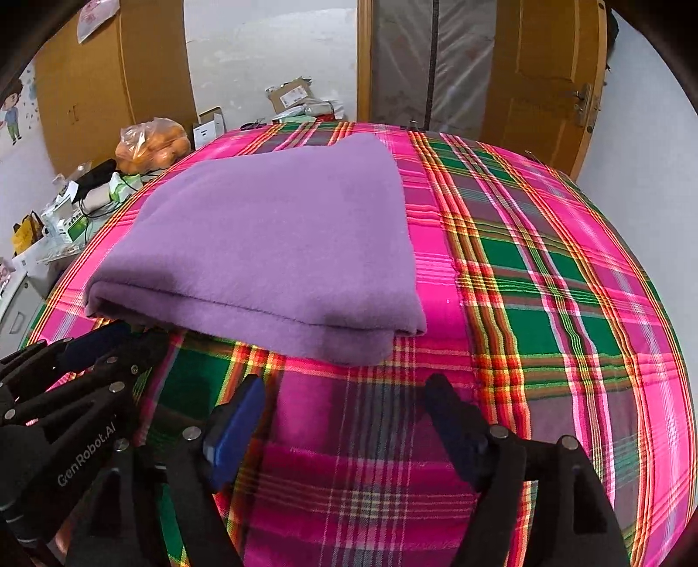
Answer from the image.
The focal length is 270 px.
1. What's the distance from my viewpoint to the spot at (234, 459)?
73 mm
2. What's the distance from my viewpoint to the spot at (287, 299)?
113 mm
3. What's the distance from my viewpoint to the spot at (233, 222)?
142 mm
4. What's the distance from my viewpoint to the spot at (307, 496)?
91 mm
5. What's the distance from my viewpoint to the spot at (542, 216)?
233 mm
